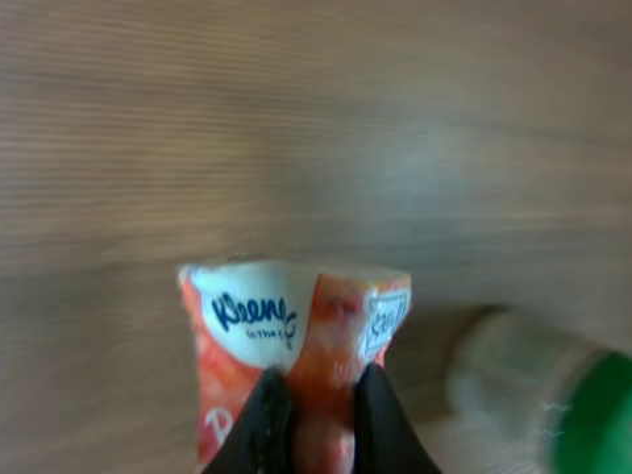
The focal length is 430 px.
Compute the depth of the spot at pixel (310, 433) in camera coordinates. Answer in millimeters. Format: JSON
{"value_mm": 72}
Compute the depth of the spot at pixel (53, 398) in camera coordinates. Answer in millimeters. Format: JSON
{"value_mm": 144}
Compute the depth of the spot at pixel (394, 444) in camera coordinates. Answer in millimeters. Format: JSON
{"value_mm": 60}
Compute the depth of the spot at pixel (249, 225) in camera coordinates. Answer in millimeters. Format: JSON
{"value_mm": 162}
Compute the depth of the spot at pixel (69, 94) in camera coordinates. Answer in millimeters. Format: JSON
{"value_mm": 129}
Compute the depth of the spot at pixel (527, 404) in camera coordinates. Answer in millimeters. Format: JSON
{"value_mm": 187}
